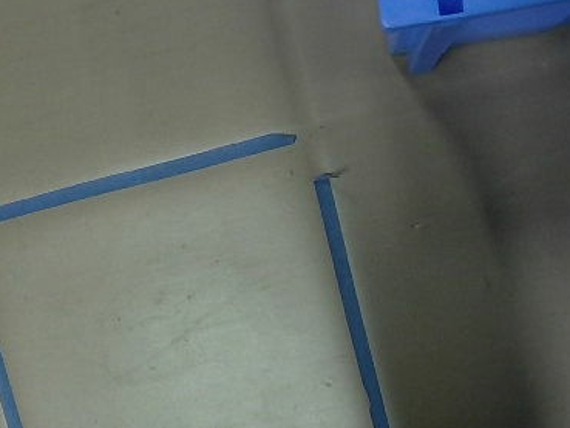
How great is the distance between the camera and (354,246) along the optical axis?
0.455m

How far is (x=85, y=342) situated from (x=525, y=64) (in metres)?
0.333

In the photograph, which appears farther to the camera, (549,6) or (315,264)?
(315,264)

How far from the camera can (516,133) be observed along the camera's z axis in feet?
1.454

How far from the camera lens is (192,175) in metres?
0.464

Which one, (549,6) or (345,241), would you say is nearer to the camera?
(549,6)

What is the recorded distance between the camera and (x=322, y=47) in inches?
17.84

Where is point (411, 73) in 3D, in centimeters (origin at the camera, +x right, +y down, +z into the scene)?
(7.8, -8.6, 44.7)

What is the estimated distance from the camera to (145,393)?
47.1cm

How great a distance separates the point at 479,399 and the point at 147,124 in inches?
10.91

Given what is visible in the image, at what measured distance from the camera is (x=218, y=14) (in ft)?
1.506

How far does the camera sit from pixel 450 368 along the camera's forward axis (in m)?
0.452

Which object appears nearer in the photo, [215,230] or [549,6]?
[549,6]

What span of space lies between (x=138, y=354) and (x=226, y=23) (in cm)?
22.1

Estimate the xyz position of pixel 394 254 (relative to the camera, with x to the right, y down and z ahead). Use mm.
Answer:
(70, 26, 453)

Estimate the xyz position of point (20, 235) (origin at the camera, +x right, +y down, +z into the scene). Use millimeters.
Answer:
(-174, 15, 476)

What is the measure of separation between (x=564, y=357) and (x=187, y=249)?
0.251 meters

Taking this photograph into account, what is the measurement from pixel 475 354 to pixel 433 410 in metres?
0.045

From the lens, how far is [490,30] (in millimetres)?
413

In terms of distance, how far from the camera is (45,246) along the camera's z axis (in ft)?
1.557

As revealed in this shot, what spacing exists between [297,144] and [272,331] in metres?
0.121
